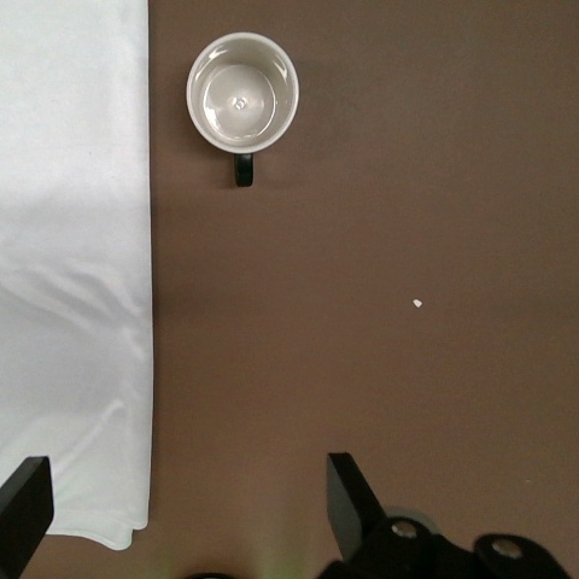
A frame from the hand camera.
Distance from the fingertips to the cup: 0.40 m.
